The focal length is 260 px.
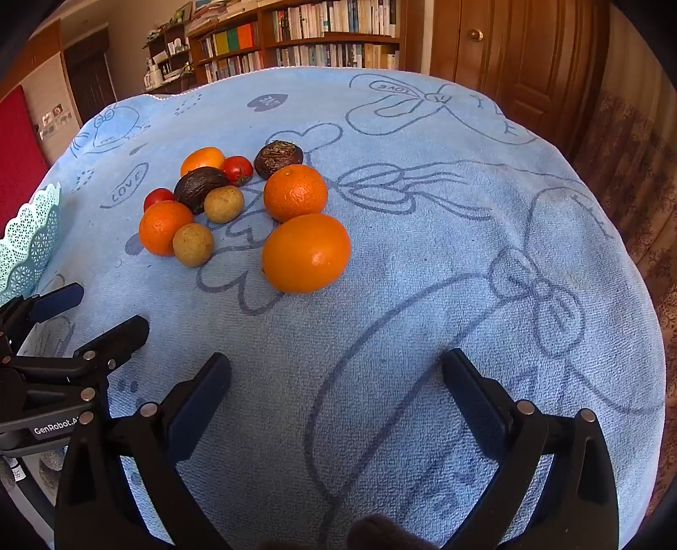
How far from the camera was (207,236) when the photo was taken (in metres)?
0.137

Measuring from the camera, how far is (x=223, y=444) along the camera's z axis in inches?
3.52

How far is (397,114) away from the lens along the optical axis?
0.259 metres

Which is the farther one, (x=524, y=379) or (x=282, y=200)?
(x=282, y=200)

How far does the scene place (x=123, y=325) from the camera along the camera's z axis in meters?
0.105

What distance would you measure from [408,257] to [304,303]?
6.3 cm

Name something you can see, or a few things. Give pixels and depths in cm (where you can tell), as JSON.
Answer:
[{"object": "towel", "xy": [423, 254], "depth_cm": 14.5}, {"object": "pale green lattice basket", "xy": [28, 243]}]

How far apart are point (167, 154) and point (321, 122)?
19.6cm

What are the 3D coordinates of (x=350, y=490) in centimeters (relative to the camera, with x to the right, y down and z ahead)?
(0.6, 8.4, 7.8)

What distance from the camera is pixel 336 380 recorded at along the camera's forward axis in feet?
0.350

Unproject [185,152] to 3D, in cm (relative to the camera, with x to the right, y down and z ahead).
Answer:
(-17.8, -14.9, 24.3)

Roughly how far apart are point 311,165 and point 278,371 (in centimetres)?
16.2

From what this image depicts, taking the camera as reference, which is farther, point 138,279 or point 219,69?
point 219,69

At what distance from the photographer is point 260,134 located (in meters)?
0.243

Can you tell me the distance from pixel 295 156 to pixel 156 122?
1.383 feet

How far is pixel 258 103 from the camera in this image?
317 mm

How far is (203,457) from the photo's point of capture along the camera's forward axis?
0.085 meters

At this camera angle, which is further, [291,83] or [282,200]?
[291,83]
